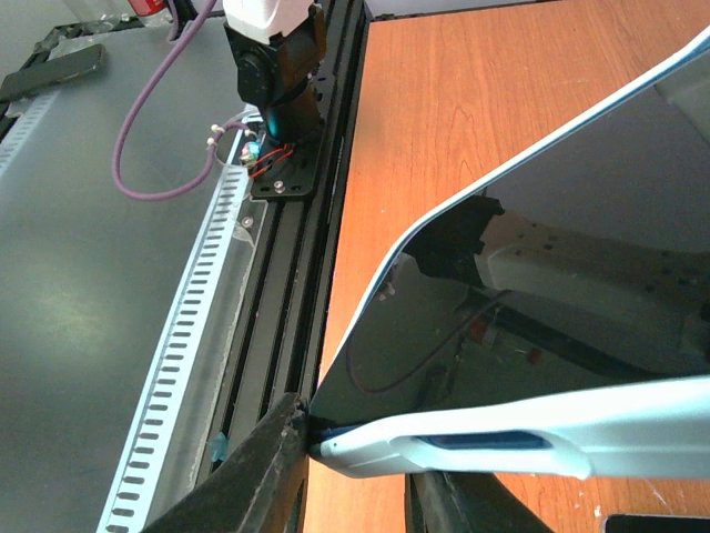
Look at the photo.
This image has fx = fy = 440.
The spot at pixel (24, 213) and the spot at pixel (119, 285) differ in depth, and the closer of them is the spot at pixel (119, 285).
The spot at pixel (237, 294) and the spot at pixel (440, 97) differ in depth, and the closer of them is the spot at pixel (237, 294).
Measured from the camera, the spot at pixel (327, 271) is 41.0 cm away.
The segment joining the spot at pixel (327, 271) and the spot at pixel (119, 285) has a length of 21.9 cm.
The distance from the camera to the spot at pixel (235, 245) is 44.0 cm.
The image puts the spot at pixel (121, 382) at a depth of 38.3 cm.
